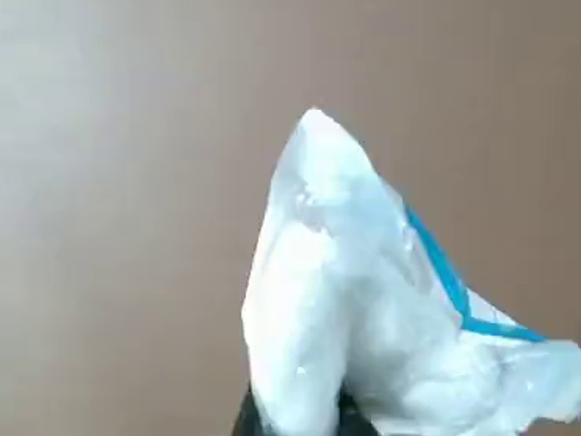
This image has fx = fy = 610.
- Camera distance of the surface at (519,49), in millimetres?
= 243
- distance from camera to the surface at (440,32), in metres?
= 0.244
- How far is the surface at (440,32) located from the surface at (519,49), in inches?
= 1.3
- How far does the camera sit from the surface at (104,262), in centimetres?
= 35.5
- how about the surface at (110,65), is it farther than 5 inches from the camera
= yes
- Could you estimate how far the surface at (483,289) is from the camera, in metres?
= 0.324
